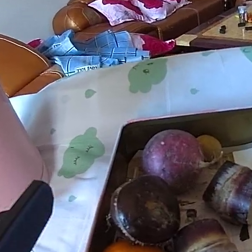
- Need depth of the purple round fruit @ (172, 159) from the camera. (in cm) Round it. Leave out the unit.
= 20
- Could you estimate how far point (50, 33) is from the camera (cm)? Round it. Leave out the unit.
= 248
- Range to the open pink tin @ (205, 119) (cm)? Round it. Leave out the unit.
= 23
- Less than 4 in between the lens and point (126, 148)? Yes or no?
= No.
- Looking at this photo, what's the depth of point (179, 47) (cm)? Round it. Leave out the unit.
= 155
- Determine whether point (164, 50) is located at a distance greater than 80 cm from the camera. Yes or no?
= Yes.
